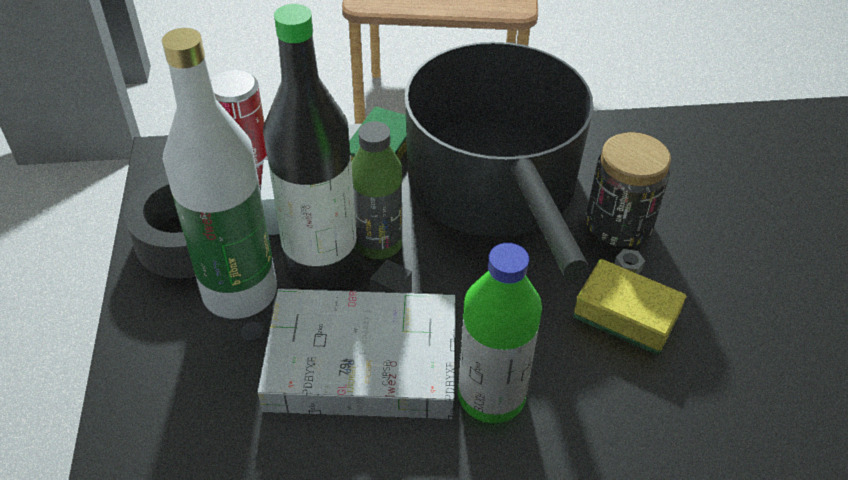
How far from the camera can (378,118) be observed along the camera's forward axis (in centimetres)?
102.7

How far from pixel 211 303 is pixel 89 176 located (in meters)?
1.513

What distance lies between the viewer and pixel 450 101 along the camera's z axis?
102.1 cm

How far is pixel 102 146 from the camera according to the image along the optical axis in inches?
86.56

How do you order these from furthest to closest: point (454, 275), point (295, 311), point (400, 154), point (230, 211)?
point (400, 154), point (454, 275), point (295, 311), point (230, 211)

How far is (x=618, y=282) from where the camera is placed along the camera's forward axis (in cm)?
84.6

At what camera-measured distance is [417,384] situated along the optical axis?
765 mm

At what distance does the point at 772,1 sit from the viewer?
2787mm

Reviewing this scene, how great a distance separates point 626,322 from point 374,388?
0.250 meters

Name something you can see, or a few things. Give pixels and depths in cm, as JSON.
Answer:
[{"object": "jar", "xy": [628, 189], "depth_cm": 85.9}, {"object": "bottle", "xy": [499, 337], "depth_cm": 68.1}]

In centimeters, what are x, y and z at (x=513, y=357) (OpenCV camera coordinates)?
(7.3, 9.6, 70.3)

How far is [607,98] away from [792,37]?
690mm

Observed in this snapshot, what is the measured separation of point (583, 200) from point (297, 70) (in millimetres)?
401

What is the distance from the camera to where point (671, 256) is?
0.915m

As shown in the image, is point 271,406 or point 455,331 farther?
point 455,331

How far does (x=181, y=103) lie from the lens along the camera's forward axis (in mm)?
686

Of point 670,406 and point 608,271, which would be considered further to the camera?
point 608,271

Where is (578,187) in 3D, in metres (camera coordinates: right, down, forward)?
(0.177, -0.060, 0.985)
